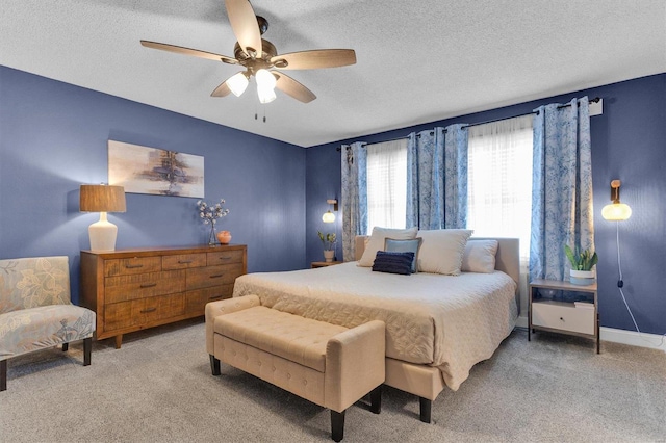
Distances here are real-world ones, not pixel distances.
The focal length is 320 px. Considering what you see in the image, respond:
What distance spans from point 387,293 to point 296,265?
12.5 feet

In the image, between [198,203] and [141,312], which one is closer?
[141,312]

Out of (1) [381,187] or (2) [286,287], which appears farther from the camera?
(1) [381,187]

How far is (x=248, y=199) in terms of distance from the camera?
5.01m

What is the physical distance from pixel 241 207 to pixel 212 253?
48.2 inches

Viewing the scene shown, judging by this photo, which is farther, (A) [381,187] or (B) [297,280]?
(A) [381,187]

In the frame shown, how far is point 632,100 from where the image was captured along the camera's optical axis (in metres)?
3.19

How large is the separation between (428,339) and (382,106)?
294cm

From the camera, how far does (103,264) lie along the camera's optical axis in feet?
9.74

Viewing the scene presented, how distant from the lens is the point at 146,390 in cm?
228

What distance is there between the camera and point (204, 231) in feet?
14.6

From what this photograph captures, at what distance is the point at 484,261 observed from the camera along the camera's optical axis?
338cm

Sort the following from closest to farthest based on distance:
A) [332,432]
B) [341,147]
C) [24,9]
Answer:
[332,432]
[24,9]
[341,147]

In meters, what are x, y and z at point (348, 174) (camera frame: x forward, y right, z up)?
(5.27, 0.25, 0.78)

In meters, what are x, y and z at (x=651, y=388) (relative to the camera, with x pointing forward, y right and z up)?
(2.26, 2.26, -1.18)

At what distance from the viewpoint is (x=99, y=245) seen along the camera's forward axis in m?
3.17

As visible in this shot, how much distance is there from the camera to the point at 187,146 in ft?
14.0

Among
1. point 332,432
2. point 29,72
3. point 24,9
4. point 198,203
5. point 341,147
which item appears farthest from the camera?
point 341,147

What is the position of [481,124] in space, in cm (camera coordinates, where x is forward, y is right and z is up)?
(402, 187, 123)

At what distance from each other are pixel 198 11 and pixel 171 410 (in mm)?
2608

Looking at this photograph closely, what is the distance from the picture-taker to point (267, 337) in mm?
2031

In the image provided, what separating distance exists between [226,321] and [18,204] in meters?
2.43

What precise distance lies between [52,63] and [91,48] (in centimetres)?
60
